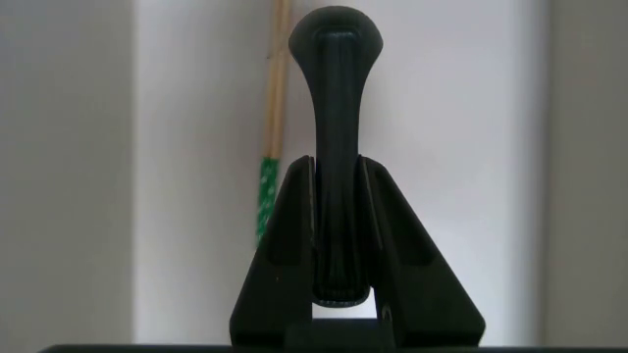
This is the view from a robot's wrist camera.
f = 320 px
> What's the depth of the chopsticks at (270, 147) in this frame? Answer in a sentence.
It's 27.3 cm away.
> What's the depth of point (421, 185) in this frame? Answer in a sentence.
It's 27.2 cm away.
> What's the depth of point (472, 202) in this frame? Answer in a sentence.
It's 27.0 cm away.
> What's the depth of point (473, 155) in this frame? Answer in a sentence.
It's 26.7 cm away.
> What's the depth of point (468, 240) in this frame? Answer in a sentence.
It's 27.2 cm away.
